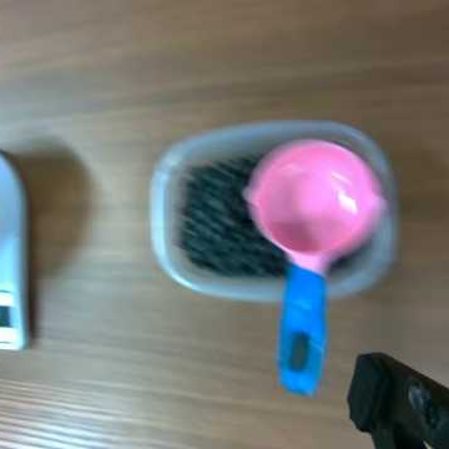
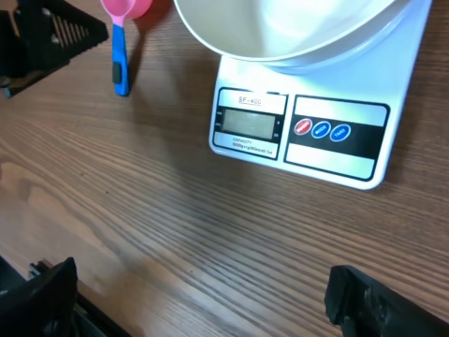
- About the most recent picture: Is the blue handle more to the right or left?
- left
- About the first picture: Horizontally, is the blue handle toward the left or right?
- right
